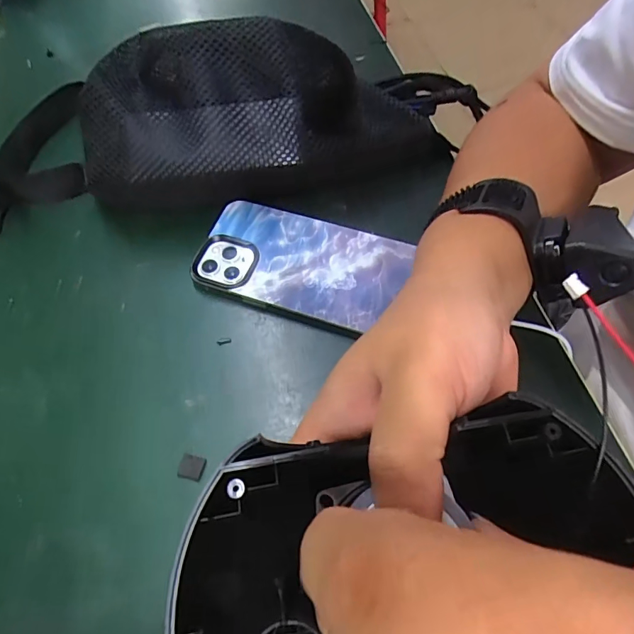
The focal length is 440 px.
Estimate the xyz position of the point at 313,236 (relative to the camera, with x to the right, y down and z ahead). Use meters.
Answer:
(-0.003, -0.059, 0.325)

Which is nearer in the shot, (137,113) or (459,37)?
(137,113)

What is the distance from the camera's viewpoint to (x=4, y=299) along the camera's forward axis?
12.52 inches

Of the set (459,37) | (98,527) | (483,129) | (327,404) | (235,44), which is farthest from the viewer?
(459,37)

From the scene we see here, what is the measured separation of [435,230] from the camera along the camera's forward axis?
23.0cm

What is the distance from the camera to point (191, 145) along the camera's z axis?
0.292 meters

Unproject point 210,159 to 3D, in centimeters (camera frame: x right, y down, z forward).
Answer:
(-7.1, -10.4, 29.4)

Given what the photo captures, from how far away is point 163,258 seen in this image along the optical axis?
13.01 inches

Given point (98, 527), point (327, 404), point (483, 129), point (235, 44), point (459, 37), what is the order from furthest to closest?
point (459, 37)
point (483, 129)
point (235, 44)
point (98, 527)
point (327, 404)

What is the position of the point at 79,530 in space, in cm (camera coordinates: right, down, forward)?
(-13.1, 11.8, 24.5)

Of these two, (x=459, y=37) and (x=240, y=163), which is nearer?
(x=240, y=163)

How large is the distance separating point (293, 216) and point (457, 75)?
0.209 meters

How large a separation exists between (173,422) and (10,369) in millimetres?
120

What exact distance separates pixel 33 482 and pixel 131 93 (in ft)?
0.839

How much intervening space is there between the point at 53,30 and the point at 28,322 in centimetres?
39.8

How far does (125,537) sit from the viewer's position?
24.3 cm

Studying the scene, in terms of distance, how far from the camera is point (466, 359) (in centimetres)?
15.0

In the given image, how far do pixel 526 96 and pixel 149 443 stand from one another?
1.103 ft

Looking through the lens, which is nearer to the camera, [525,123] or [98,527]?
[98,527]

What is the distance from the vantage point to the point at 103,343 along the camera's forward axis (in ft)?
0.985

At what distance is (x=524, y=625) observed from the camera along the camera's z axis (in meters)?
0.061

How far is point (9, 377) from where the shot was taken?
29.1cm

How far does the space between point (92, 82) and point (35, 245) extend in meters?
0.127
